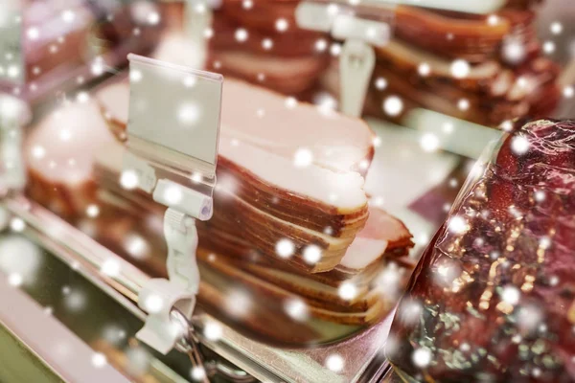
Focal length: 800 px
Operator: Not the length, the width: how wide is the white plastic label holder at pixel (162, 172)? Report lengths in cm.
Robot: Looks like 4.8 centimetres.
Operator: From where this photo was taken, how far away is the white plastic label holder at pixel (162, 172)? Report lengths in cm.
Robot: The camera is 43.7 centimetres from the white plastic label holder at pixel (162, 172).
Operator: How much does the white plastic label holder at pixel (162, 172) measure along its longest side? Report lengths in cm.
Robot: It comes to about 15.3 centimetres.
Operator: How far would I have to move to get from the sliced ham at pixel (284, 120) to the white plastic label holder at pixel (162, 172) in a straight line? Report lengths in cm.
Robot: 9.1 centimetres or so.
